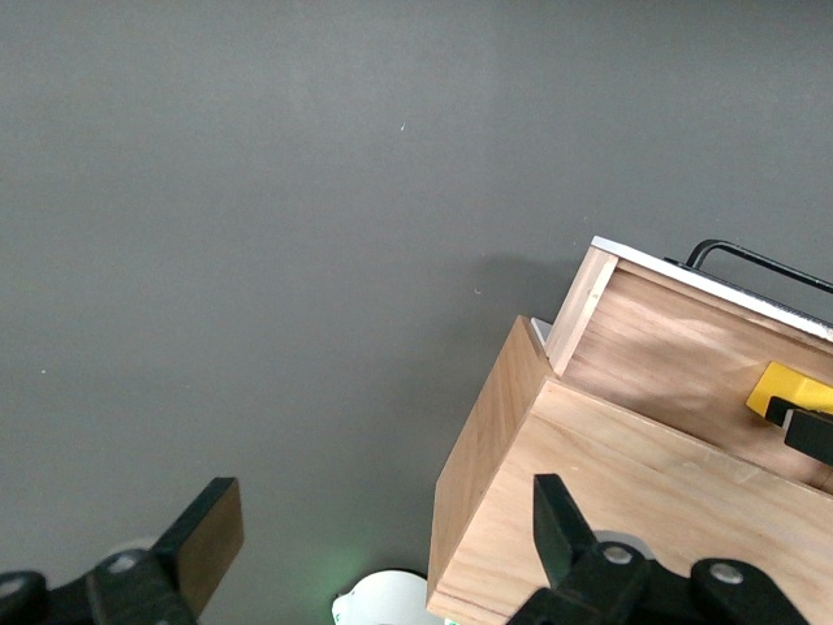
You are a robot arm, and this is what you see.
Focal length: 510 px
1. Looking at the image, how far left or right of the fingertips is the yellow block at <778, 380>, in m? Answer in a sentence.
Seen from the wrist camera, the yellow block at <778, 380> is offset from the fingertips by 0.334 metres right.
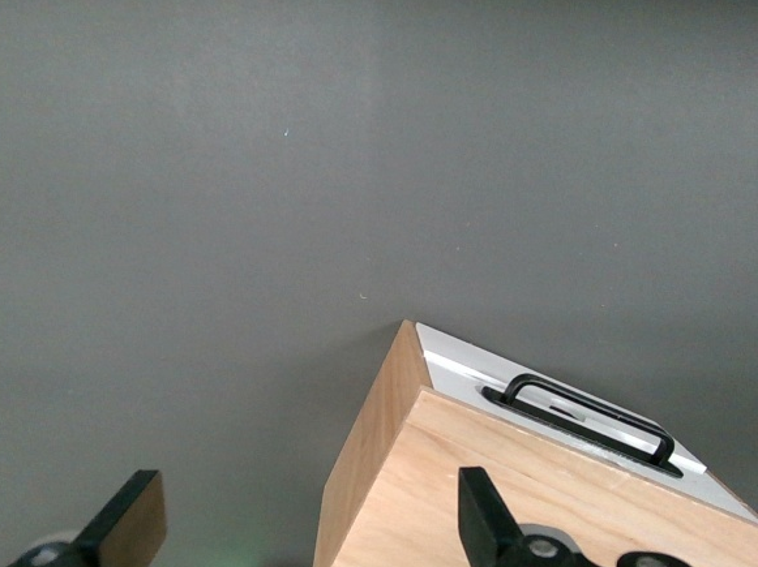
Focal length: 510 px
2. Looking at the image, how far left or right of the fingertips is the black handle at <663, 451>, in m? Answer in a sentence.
Seen from the wrist camera, the black handle at <663, 451> is offset from the fingertips by 0.303 metres right.
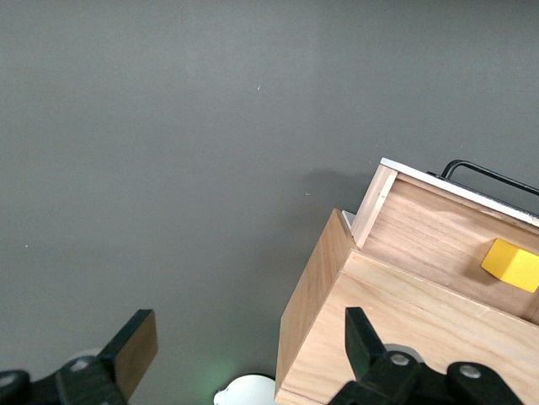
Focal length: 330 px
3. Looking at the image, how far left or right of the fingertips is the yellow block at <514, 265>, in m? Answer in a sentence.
Seen from the wrist camera, the yellow block at <514, 265> is offset from the fingertips by 0.330 metres right.
